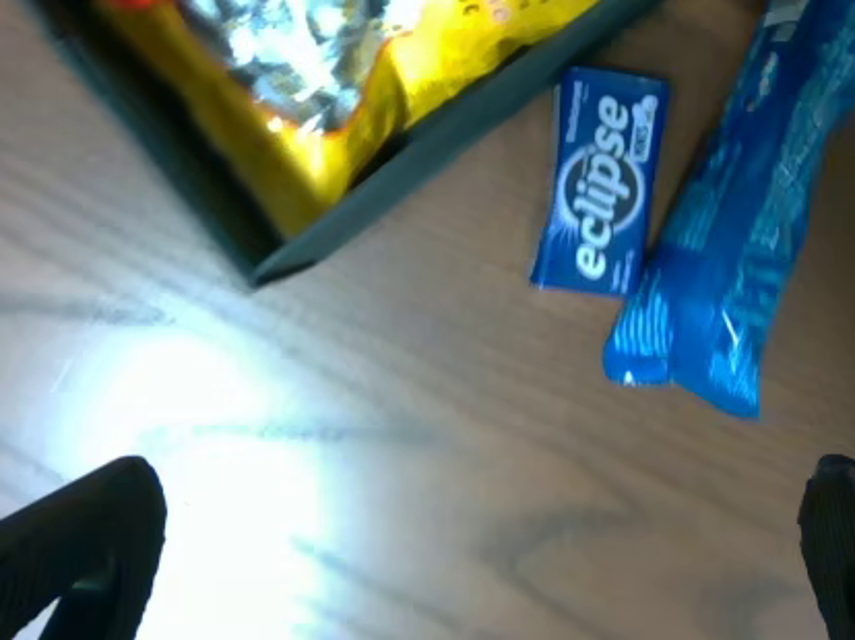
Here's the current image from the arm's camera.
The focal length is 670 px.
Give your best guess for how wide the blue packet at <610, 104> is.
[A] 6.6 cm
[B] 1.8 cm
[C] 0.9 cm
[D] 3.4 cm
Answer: [D] 3.4 cm
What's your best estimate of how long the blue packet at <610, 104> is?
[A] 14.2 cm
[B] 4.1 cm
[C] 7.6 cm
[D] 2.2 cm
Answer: [C] 7.6 cm
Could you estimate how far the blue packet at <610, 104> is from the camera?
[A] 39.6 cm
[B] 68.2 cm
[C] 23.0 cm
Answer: [C] 23.0 cm
